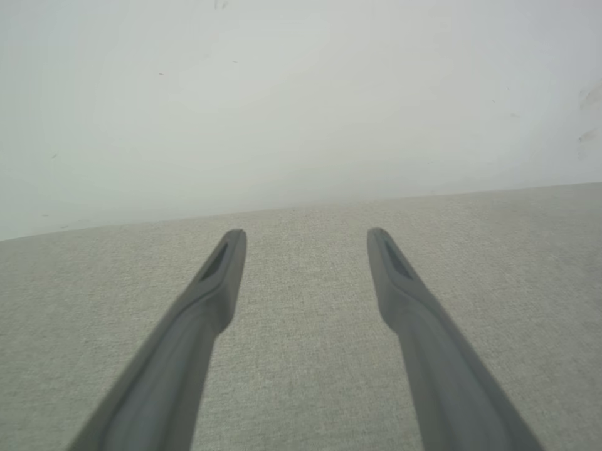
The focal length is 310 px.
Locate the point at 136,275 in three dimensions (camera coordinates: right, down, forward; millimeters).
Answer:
(-158, 48, 304)

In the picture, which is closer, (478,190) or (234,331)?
(234,331)

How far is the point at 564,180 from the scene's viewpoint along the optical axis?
66.9cm

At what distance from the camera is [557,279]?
25.9cm

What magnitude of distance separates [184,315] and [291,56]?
0.512 m

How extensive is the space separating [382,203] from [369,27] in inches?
11.86

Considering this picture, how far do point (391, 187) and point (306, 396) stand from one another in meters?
0.514

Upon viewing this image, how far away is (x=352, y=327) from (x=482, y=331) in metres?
0.096

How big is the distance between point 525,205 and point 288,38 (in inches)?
16.90

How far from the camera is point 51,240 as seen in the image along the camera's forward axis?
15.38 inches

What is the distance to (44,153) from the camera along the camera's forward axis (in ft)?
1.769

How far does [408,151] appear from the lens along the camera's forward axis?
59.6cm

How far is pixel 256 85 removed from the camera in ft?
1.668

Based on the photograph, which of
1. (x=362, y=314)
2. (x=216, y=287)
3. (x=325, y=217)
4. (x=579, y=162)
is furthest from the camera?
(x=579, y=162)

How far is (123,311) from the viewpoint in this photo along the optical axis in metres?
0.261

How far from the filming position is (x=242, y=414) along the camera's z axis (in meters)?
0.185

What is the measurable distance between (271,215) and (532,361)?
0.300 metres

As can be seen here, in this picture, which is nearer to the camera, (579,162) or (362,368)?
(362,368)

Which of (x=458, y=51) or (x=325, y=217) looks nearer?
(x=325, y=217)

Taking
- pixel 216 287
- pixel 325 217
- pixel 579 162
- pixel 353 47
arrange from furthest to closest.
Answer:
pixel 579 162, pixel 353 47, pixel 325 217, pixel 216 287

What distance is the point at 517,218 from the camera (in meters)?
0.356

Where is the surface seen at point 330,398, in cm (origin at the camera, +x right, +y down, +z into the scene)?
(1.8, 10.6, 18.9)

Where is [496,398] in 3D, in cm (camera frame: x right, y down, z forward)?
(3.4, 3.0, 5.2)
